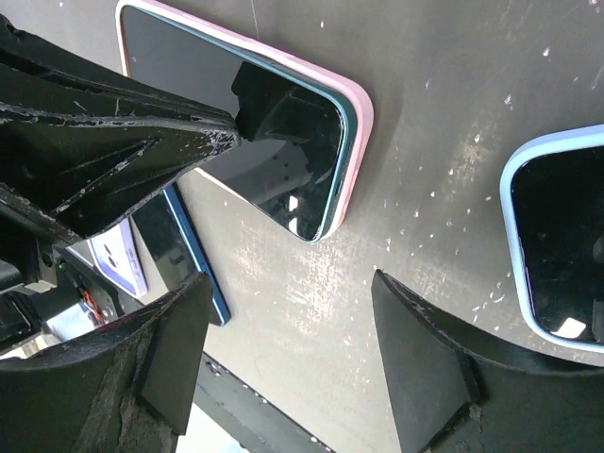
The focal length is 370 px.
Question: To tow the blue-cased phone at pixel 566,245 further from the centre of the photo, which side of it should the rope be tied to, right or left?
Answer: right

Question: Pushing the blue-cased phone at pixel 566,245 rightward: does that bring it nearer the image centre?
Answer: no

